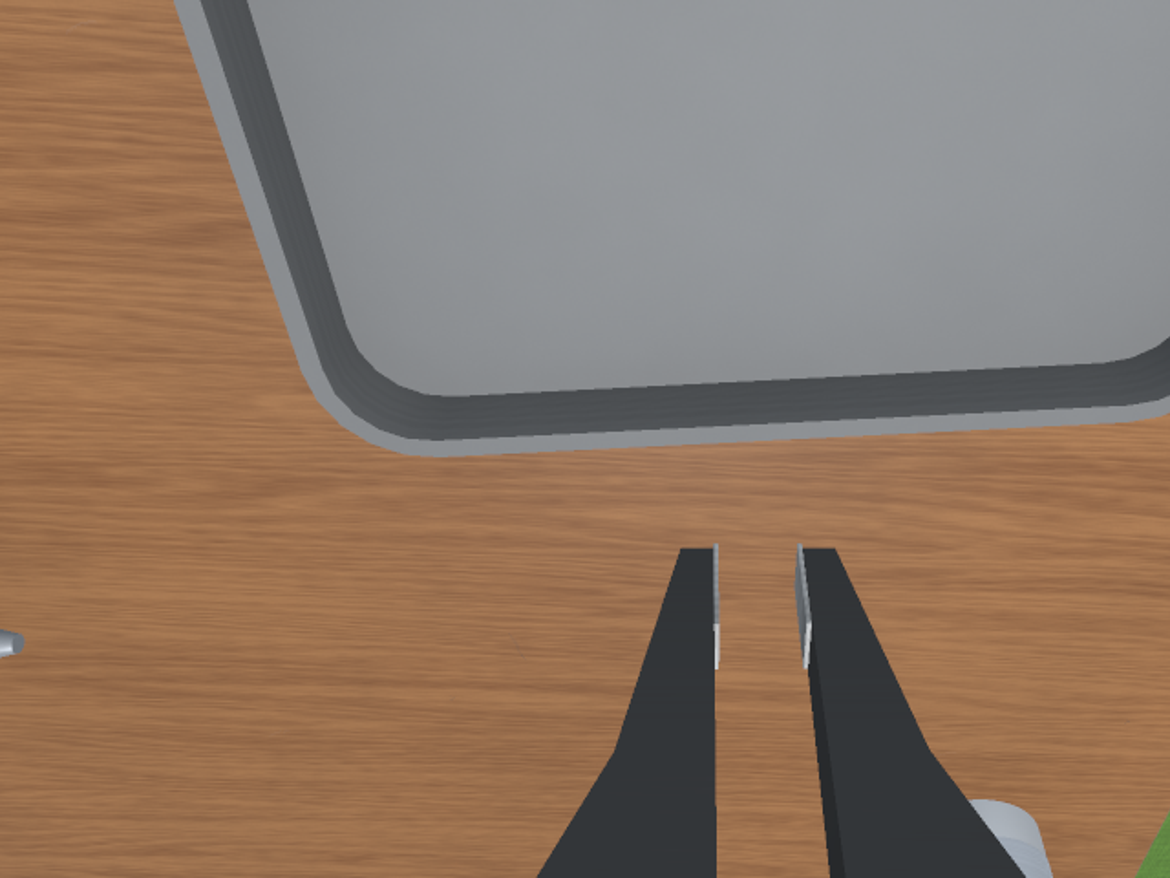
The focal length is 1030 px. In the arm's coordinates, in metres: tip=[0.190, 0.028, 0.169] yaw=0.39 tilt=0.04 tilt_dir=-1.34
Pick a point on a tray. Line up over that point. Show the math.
Tray: pixel (763, 207)
Spot straight below the gripper: (738, 214)
Error right in the picture: about 0.006 m
Error up in the picture: about 0.001 m
Picture right, in the arm's axes = (cos(yaw), sin(yaw)) = (cos(0.39), sin(0.39)) = (0.925, 0.380)
Picture up, in the arm's axes = (-sin(yaw), cos(yaw)) = (-0.380, 0.925)
Move = error right * picture right + error up * picture up = 0.006 * (0.925, 0.380) + 0.001 * (-0.380, 0.925) = (0.005, 0.003) m
Goal = tip + move = (0.190, 0.028) + (0.005, 0.003) = (0.195, 0.031) m
Distance to move = sqrt(0.005^2 + 0.003^2) = 0.006 m
Lined up before moving (within 0.02 m)? 0.006 < 0.02, so yes
